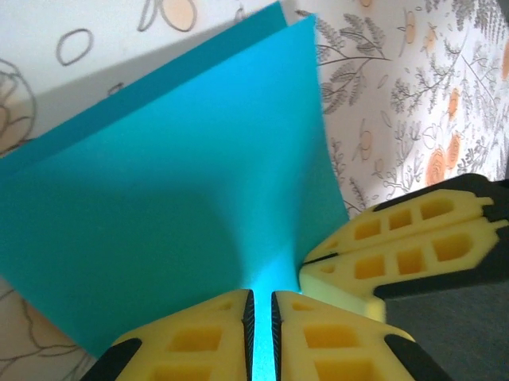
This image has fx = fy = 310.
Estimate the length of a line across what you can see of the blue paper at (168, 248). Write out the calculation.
Real size ≈ 9.9 cm
Opposite edges: (48, 317), (328, 158)
Apparent size = √((328 − 48)² + (317 − 158)²) = 322 px
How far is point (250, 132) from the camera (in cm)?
9.0
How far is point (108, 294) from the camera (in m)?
0.069
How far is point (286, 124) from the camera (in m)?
0.099
